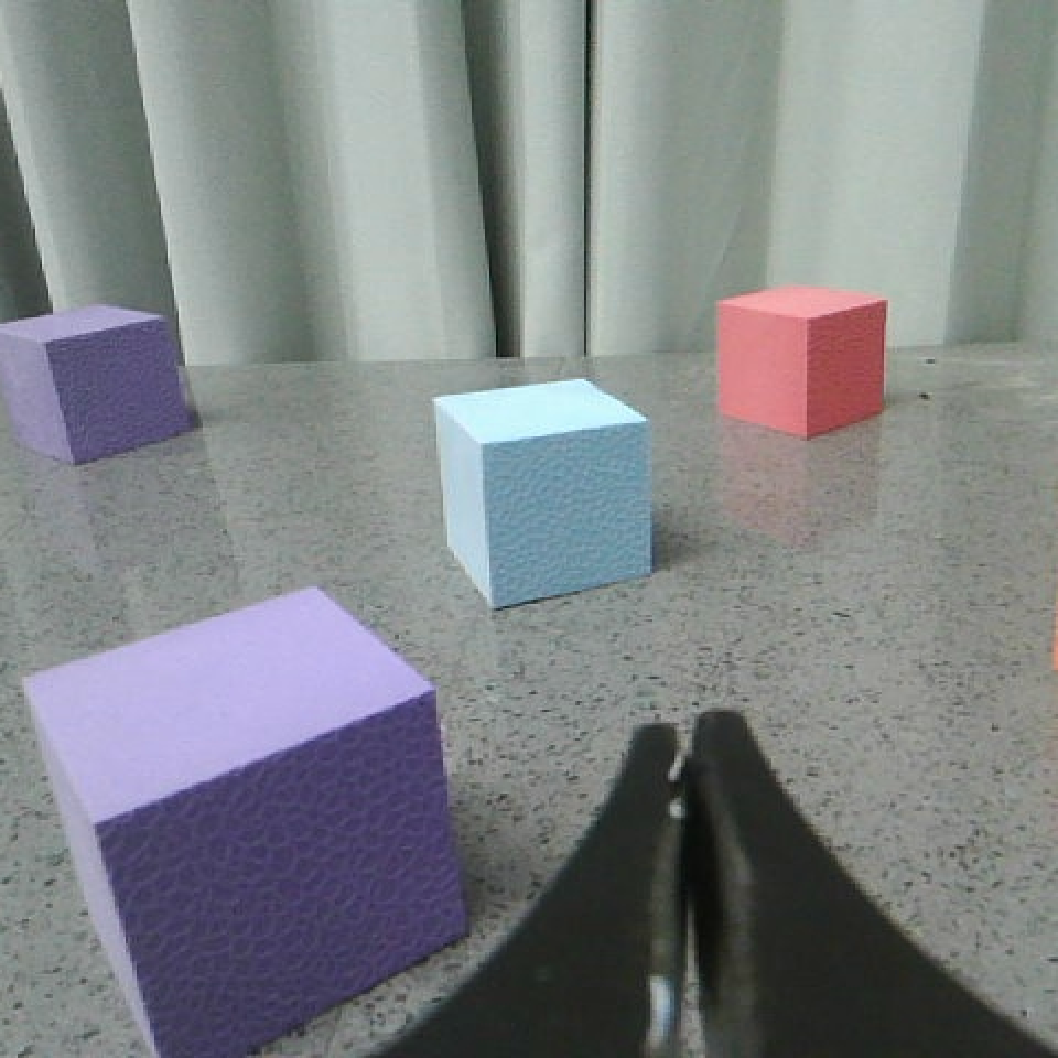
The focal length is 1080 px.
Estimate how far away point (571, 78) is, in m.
0.635
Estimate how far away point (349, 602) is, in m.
0.380
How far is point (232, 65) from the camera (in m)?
0.646
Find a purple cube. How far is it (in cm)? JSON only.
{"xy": [243, 759], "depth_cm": 19.1}
